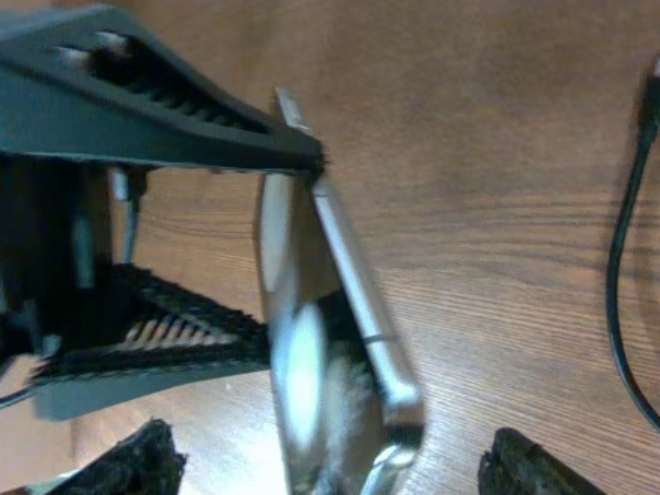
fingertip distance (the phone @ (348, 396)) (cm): 1.3
